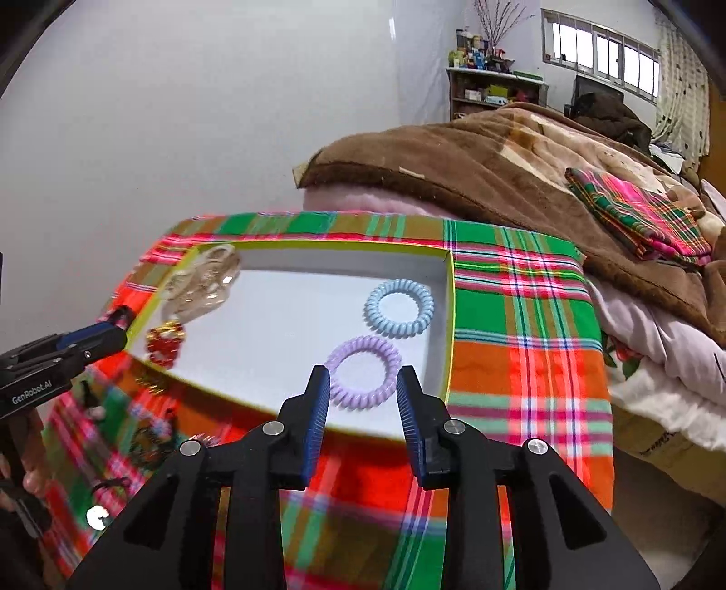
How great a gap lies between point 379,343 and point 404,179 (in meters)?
0.261

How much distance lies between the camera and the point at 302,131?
97.6 centimetres

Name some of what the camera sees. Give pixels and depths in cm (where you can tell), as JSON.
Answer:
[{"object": "purple coil hair tie", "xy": [363, 372]}, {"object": "blue coil hair tie", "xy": [399, 307]}, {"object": "brown blanket", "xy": [499, 159], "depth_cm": 42.7}]

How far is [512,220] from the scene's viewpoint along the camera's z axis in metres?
0.329

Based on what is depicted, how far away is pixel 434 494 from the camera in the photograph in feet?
0.420

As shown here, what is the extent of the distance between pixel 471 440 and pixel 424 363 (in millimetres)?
116

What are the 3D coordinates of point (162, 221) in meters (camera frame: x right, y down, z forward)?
(-0.647, -0.270, 0.713)

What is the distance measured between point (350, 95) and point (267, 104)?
0.458 meters

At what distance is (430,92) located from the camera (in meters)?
1.446

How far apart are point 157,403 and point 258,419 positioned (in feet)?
0.354

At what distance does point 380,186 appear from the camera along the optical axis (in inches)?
14.85

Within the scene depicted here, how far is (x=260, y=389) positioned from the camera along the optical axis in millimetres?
187

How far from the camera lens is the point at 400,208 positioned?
0.358 m

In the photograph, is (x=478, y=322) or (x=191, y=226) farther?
(x=191, y=226)

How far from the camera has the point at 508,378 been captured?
0.168 m

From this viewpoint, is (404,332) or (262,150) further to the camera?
(262,150)

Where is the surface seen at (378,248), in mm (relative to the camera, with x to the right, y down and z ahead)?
(14, -47, 232)

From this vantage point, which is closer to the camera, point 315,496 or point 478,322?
point 315,496
